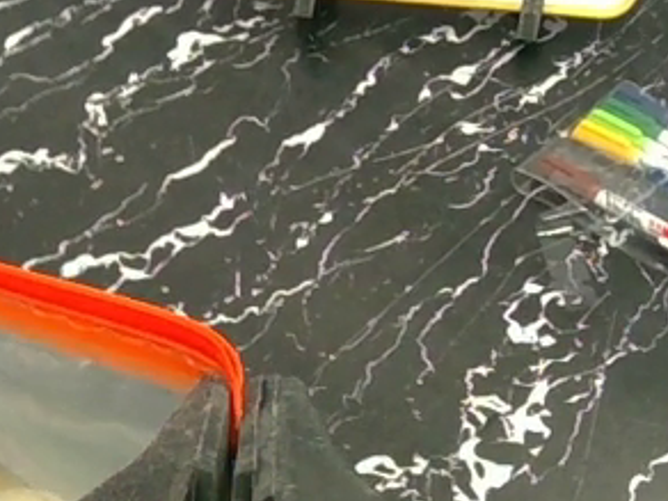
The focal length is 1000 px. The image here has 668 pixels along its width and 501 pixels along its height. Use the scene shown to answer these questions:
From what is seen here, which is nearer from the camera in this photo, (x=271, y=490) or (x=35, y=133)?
(x=271, y=490)

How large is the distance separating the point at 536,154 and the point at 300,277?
0.499 feet

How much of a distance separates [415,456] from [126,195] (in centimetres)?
24.5

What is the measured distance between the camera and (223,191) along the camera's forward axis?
1.956ft

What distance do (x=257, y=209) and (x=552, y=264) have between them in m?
0.172

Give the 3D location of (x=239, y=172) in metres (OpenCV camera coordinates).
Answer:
(-0.058, -0.047, 0.604)

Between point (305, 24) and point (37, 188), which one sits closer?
point (37, 188)

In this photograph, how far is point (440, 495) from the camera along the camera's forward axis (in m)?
0.465

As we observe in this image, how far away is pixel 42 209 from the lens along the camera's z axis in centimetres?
60.0

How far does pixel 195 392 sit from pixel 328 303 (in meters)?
0.406

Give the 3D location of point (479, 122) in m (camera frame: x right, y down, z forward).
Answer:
(0.088, -0.078, 0.614)

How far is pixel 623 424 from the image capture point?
48.0 centimetres

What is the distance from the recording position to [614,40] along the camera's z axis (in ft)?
2.129

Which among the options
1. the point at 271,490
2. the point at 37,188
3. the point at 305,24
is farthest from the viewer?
the point at 305,24

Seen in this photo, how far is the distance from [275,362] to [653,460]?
0.628 feet

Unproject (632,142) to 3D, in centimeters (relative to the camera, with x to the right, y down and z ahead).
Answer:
(17.1, -6.1, 57.8)

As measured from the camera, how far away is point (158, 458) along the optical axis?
0.105m

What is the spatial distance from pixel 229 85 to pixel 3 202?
16.3cm

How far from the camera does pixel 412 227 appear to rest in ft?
1.857

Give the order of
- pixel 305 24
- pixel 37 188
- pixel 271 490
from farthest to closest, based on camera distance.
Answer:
pixel 305 24 → pixel 37 188 → pixel 271 490

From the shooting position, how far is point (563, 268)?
1.774 feet

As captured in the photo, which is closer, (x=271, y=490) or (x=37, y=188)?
(x=271, y=490)

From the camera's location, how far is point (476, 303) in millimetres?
531
